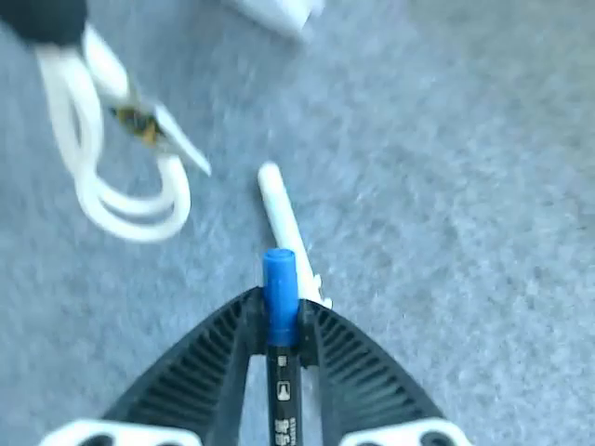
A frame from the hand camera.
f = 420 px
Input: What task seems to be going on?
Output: Picking up or moving a pen-like object
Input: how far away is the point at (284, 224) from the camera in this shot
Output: approximately 8.1 inches
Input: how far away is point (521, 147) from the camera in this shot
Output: approximately 9.3 inches
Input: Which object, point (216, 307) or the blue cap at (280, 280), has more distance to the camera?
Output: point (216, 307)
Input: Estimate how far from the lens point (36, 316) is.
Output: approximately 7.7 inches
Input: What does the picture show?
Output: Black ribbed gripper fingers hold a dark pen-like object with a blue end over a mottled grey surface, with a white stick-like object and a looped white cord-like item nearby.
